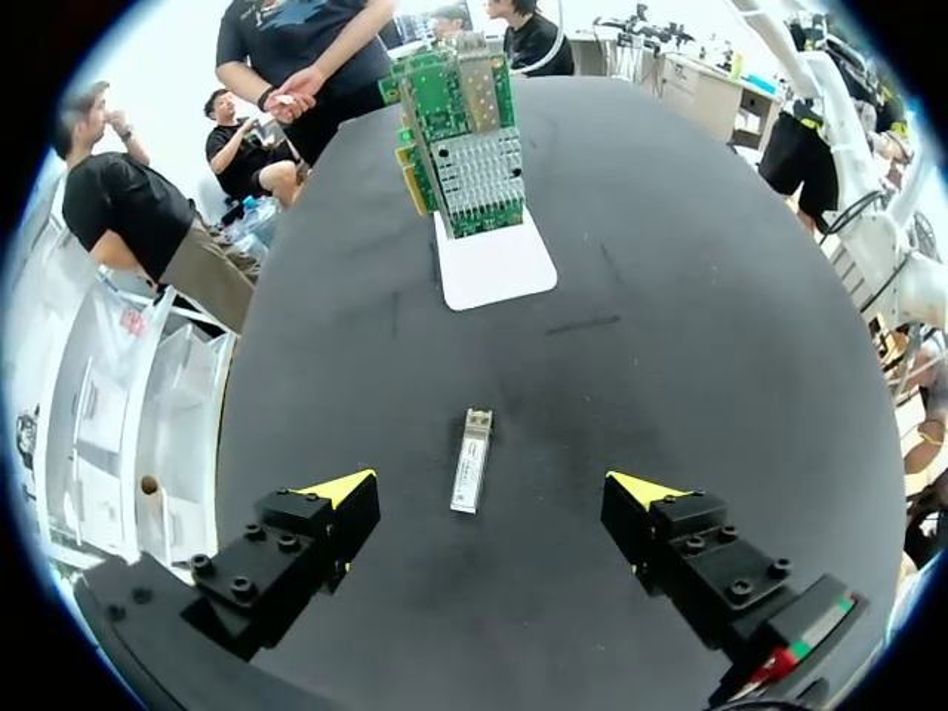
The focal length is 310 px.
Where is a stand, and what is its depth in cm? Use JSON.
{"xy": [496, 267], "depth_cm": 22.2}
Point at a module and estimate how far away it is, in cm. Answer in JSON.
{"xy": [471, 461], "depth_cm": 15.9}
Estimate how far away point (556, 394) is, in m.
0.178
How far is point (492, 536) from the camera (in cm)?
14.8
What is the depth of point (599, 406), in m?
0.171
